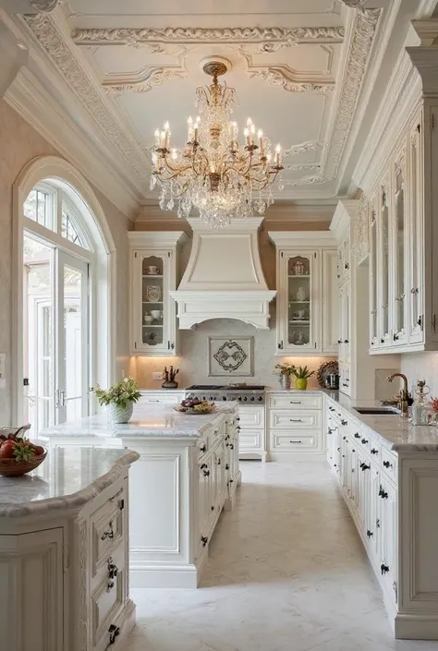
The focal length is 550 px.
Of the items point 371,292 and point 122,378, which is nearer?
point 371,292

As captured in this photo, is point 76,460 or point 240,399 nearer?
point 76,460

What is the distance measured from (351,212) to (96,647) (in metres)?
4.76

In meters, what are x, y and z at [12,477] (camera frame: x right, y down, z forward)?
(-0.75, 0.55, 2.02)

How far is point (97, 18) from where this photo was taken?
3.27 meters

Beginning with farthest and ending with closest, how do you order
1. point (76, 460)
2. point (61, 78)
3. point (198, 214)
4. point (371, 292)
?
point (198, 214) > point (371, 292) > point (61, 78) > point (76, 460)

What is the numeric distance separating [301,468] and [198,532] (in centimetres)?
330

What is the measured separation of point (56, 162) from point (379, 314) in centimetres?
285

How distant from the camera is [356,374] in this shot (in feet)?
18.1

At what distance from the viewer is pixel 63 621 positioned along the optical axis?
1792 millimetres

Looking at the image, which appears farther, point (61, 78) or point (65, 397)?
point (65, 397)

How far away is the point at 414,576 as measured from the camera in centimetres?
267

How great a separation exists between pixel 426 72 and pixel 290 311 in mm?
4461

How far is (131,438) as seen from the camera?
3178mm

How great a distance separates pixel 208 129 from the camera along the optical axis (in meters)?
4.21

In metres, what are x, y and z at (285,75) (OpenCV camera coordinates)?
(0.47, -1.78, 3.95)

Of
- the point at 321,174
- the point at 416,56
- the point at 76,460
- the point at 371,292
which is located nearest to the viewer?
the point at 76,460

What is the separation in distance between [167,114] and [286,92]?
3.45ft

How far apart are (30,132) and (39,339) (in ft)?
5.36

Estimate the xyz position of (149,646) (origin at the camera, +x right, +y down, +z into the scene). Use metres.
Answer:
(-0.32, 1.49, 2.57)

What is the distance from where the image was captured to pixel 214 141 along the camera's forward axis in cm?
418

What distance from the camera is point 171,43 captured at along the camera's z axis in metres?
3.55

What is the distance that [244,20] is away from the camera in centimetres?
331
